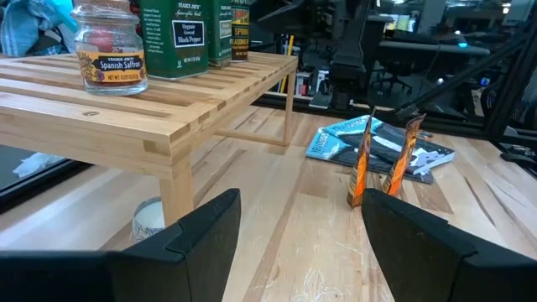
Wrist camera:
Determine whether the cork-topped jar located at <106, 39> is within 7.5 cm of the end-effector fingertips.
No
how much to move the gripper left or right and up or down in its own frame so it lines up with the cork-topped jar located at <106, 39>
11.6 cm left, 6.6 cm up
